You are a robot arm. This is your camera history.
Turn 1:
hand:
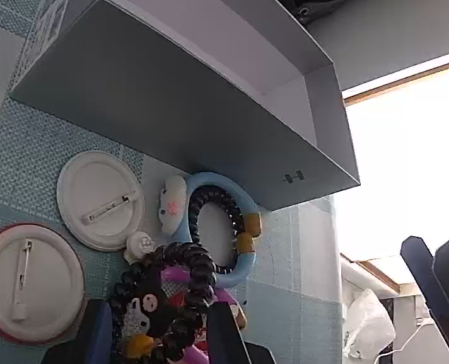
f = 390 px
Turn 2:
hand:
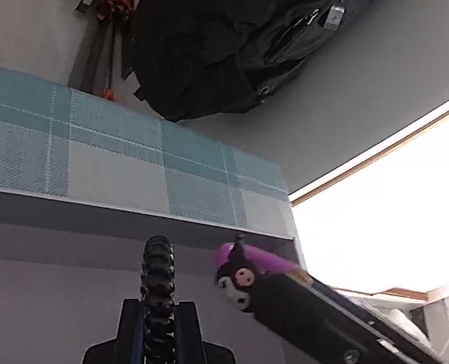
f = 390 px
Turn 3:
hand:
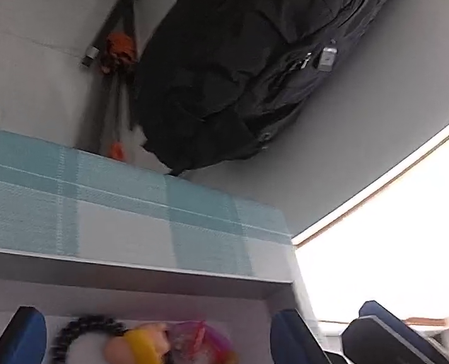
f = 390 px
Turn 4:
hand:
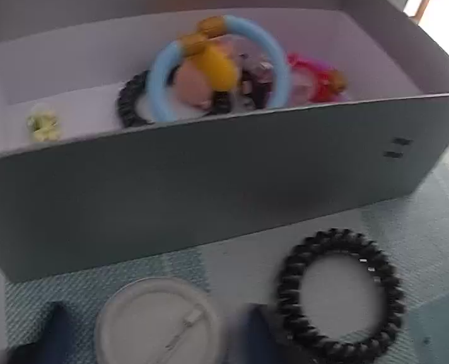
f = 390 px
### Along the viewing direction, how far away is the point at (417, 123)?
approximately 12.1 centimetres

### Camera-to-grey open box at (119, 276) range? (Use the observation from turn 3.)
approximately 15.9 centimetres

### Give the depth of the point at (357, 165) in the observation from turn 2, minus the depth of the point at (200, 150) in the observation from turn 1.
26.1 centimetres

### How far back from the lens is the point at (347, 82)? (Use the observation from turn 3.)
approximately 47.9 centimetres

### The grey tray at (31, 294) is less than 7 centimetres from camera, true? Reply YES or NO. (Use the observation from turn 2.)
NO

